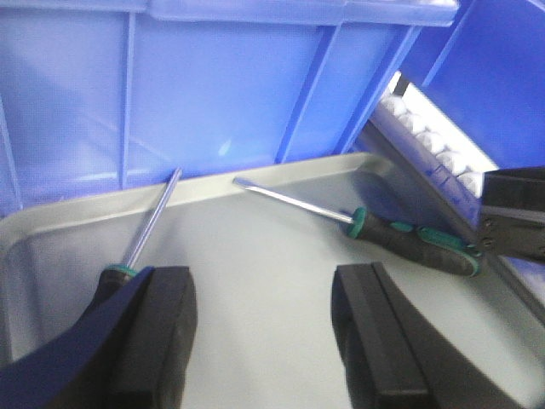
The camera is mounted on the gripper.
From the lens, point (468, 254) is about 13 inches away.
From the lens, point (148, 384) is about 3 inches away.
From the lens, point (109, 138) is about 11 inches away.
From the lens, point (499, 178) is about 11 inches away.
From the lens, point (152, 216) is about 12 inches away.
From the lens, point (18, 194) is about 11 inches away.
